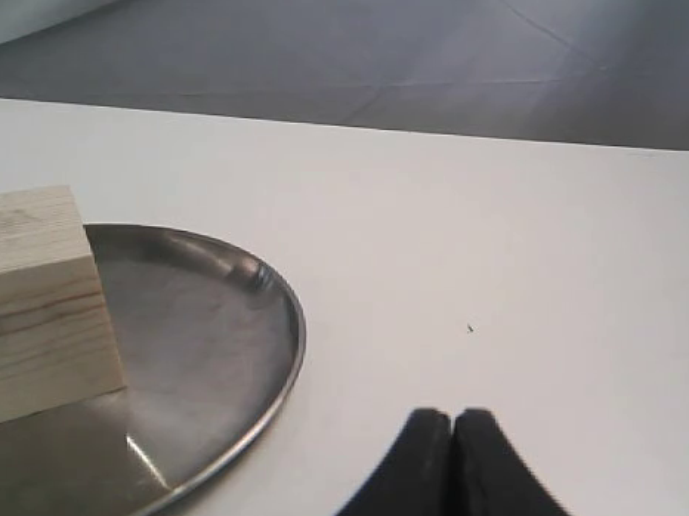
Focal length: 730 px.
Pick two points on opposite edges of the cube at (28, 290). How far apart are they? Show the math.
Physical size ≈ 10.8 cm
Endpoints: (13, 193), (48, 409)
Apparent size = sqrt((48 - 13)^2 + (409 - 193)^2) = 219 px
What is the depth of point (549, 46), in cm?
106.5
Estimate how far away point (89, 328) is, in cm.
34.8
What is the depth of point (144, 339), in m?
0.404
